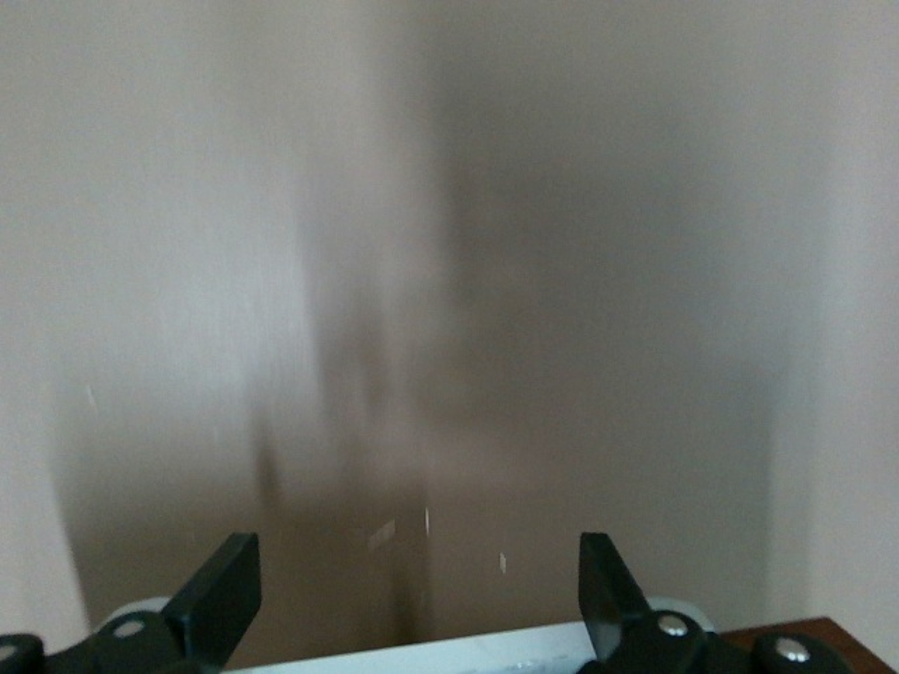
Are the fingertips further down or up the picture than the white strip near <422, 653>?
up
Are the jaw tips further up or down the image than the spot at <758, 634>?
up
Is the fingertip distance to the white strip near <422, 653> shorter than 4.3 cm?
yes
